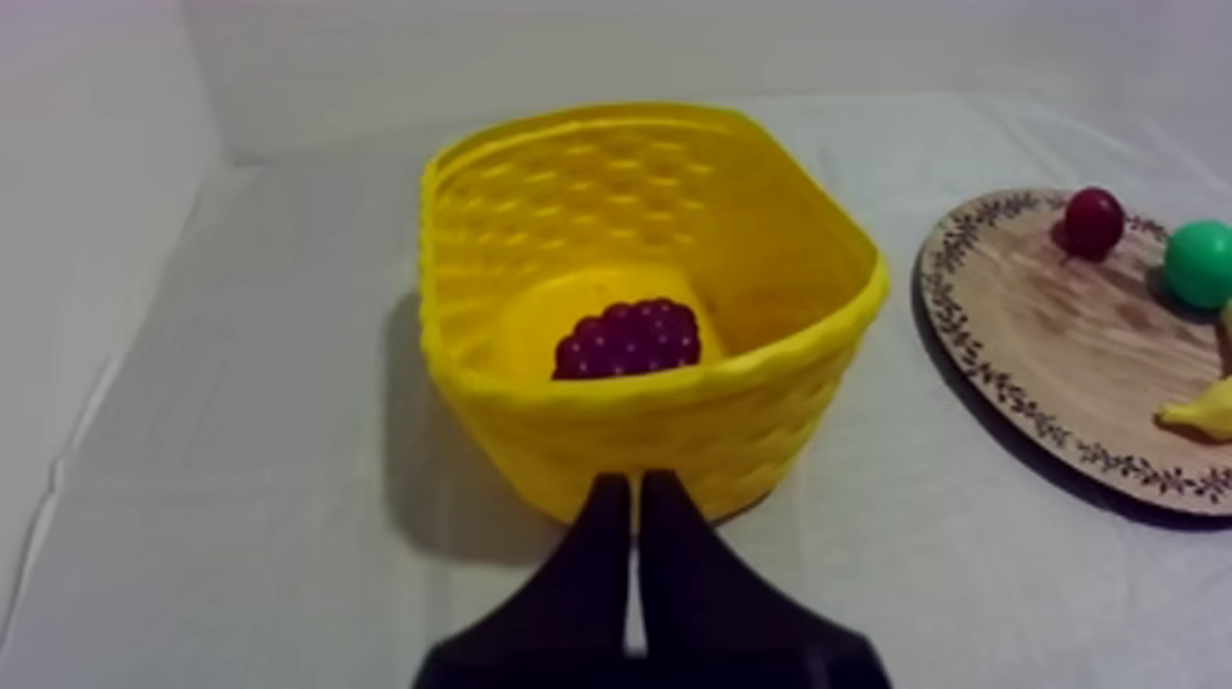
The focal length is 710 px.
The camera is 284 mm above the table.
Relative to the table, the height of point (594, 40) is 70 mm.
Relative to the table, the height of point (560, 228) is 36 mm.
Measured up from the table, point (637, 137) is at 89 mm.
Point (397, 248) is 0 mm above the table.
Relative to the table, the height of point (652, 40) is 66 mm.
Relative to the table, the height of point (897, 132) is 0 mm.
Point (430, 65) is 67 mm above the table.
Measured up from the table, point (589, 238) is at 25 mm.
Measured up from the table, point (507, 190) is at 73 mm.
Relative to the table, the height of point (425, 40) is 92 mm.
